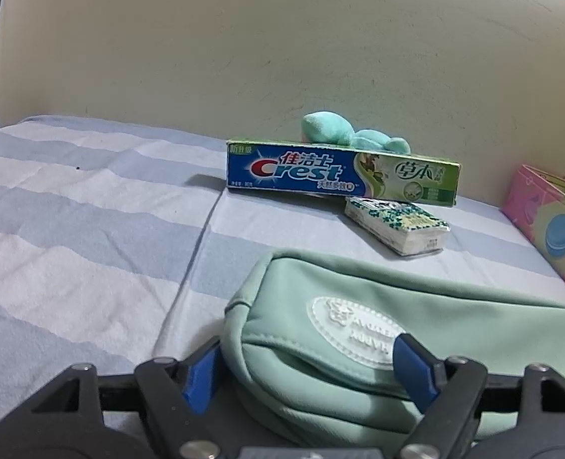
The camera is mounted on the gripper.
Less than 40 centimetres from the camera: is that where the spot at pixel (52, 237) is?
yes

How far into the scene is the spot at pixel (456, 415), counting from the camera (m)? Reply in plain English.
Measured from the camera, the spot at pixel (456, 415) is 0.07 metres away.

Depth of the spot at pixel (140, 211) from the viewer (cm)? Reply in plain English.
The depth of the spot at pixel (140, 211) is 25 centimetres.

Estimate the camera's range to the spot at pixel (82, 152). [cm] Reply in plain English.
Along the camera's viewing axis, the spot at pixel (82, 152) is 33 centimetres out.

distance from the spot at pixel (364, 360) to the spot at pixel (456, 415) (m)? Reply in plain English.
As the crow flies, the spot at pixel (364, 360) to the spot at pixel (456, 415) is 0.07 metres.

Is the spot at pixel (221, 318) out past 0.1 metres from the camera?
yes

